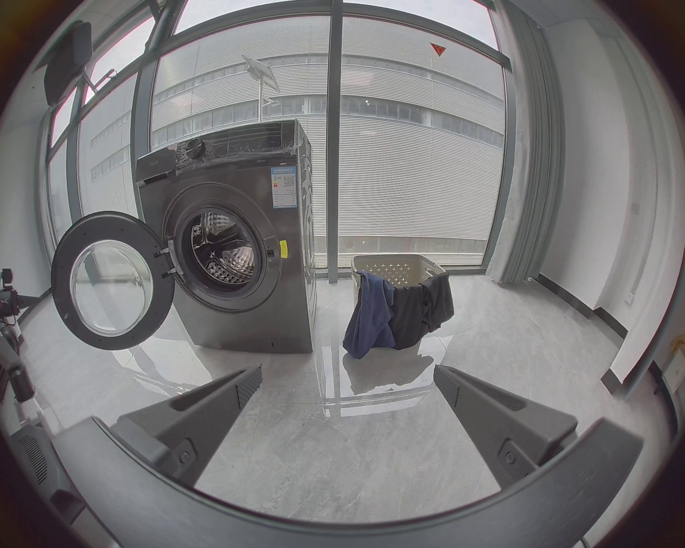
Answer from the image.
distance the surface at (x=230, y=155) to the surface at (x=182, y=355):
887 millimeters
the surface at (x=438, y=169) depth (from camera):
1176 millimeters
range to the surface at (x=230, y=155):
392 millimeters
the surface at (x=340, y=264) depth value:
1451 millimeters
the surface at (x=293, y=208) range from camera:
483 millimeters
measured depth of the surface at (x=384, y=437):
453 millimeters
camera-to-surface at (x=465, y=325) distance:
911 millimeters
